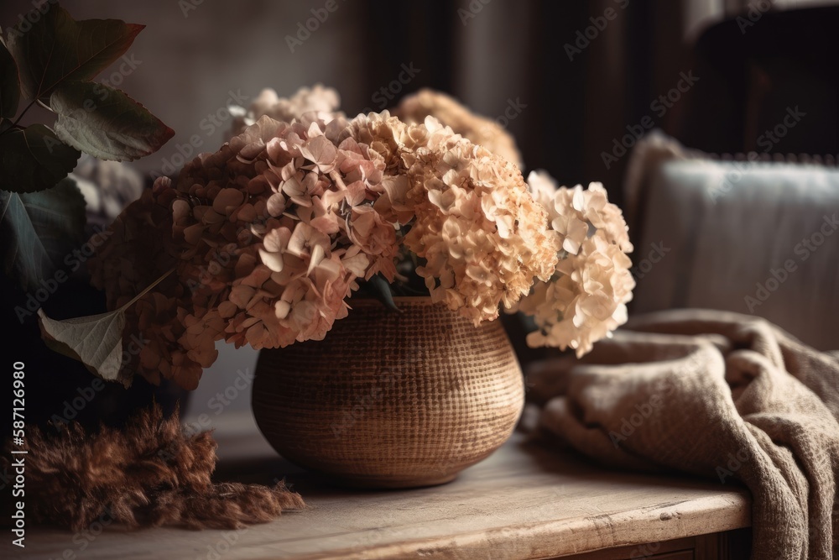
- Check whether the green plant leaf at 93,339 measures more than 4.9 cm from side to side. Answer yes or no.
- yes
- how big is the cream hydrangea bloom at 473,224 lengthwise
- 16.4 cm
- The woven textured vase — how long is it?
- 23.5 cm
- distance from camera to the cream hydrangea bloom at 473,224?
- 87.1 cm
